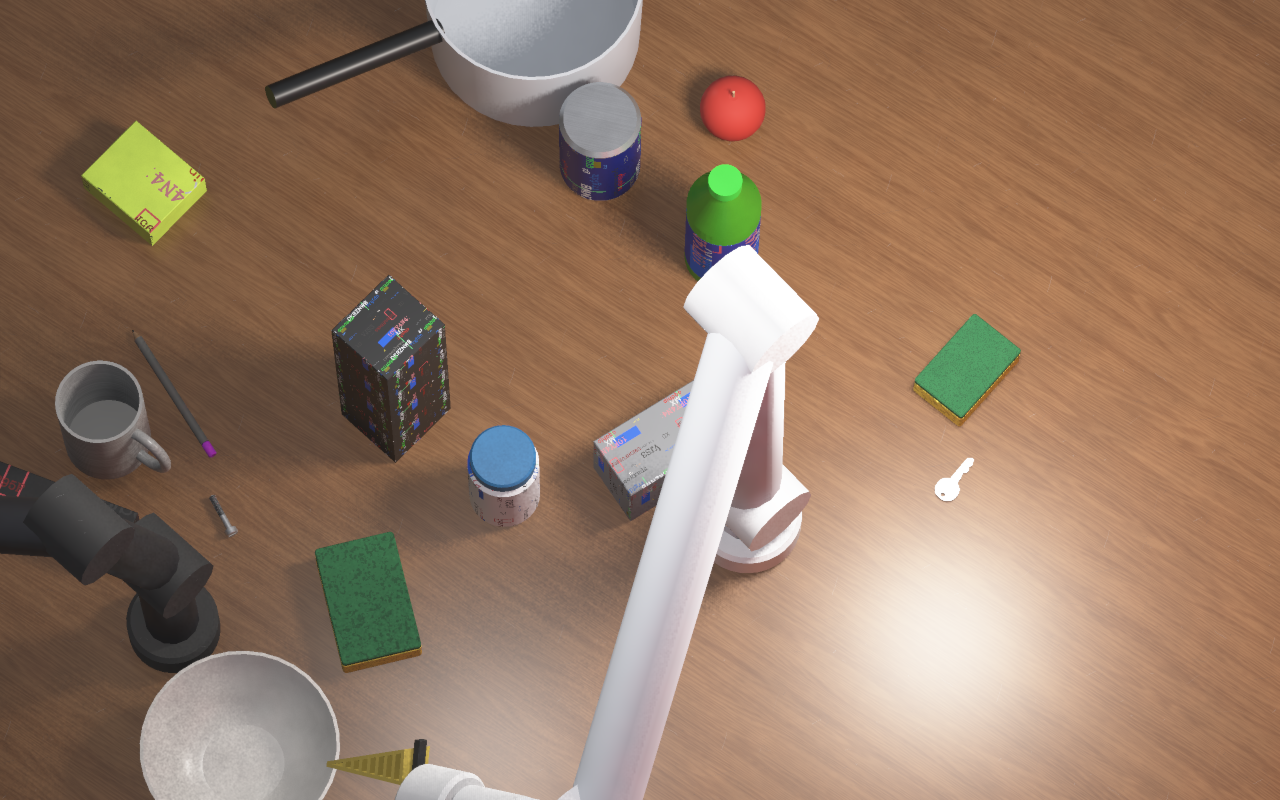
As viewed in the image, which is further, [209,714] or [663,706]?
[209,714]

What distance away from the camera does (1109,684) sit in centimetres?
501.2

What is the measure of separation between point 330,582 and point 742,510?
37.5 centimetres

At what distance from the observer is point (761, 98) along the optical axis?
5157 mm

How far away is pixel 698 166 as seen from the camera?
5179mm

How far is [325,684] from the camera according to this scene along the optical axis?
5.01 meters

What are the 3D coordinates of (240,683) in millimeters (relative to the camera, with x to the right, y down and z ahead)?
(-351, 249, 4980)

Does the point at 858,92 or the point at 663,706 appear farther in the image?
the point at 858,92

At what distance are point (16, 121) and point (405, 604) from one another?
0.60 m

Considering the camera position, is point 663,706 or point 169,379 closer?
point 663,706

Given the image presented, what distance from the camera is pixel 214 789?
16.302ft

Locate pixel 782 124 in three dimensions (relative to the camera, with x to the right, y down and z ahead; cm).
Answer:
(13.1, -25.2, 519.4)

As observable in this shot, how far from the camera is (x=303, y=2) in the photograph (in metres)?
5.23

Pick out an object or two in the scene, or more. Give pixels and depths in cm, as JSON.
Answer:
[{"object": "can", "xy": [600, 141], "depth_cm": 506.8}, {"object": "jar", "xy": [503, 476], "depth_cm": 496.2}]

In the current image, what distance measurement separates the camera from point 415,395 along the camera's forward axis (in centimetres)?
497.7

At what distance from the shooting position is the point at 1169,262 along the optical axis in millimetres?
5150

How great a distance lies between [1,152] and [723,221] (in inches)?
26.87

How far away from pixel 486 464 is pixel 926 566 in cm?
40.9
